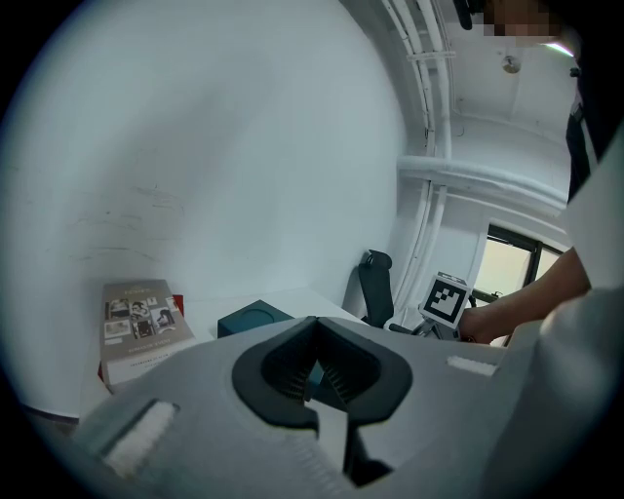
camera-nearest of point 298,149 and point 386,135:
Point 298,149
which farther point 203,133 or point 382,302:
Point 382,302
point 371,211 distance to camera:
44.1 inches
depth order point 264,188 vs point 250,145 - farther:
Point 264,188
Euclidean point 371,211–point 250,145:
39.4 inches
